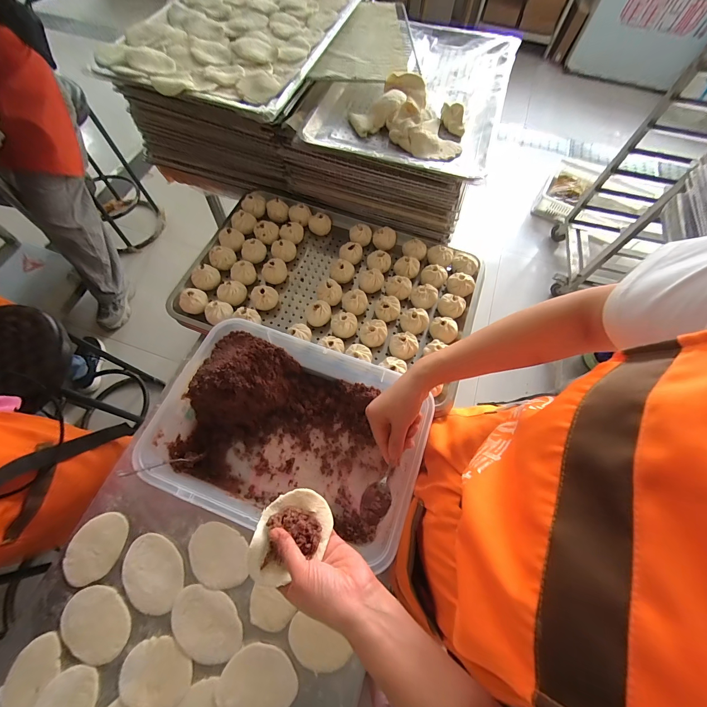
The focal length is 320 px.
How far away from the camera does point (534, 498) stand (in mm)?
212

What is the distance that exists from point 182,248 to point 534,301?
188.4 centimetres

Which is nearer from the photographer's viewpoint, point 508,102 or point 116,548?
point 116,548

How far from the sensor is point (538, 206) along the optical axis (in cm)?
169.6

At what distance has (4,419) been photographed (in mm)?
493

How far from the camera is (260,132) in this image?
646 millimetres

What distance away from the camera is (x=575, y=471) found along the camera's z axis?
0.20 meters

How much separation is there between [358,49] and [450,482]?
86.2 cm

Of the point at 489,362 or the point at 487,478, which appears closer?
the point at 487,478

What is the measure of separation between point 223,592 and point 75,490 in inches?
12.45

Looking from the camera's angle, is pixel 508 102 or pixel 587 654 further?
pixel 508 102

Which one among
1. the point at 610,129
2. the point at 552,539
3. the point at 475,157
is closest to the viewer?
the point at 552,539

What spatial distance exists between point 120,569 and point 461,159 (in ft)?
2.98

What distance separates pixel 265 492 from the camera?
1.753 feet

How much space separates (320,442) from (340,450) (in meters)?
0.04

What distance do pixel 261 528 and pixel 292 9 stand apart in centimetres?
101.2

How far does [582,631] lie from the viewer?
15.8 cm

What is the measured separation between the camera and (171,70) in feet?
1.91

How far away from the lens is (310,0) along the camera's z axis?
2.335 ft

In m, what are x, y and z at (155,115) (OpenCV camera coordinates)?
(-0.423, -0.509, 0.677)

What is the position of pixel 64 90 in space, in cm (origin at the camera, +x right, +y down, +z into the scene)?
(-87.9, -80.1, 96.6)

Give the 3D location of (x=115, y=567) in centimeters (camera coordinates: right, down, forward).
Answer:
(-35.9, 32.3, 47.9)

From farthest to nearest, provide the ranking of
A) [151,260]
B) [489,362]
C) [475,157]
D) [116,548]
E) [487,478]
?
[151,260] → [475,157] → [116,548] → [489,362] → [487,478]
